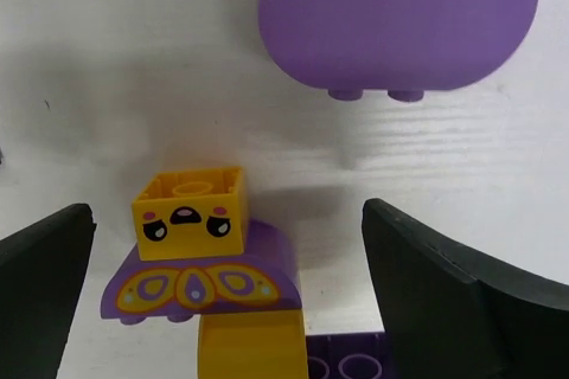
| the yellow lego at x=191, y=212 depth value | 5 inches |
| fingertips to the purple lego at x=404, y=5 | 3 inches |
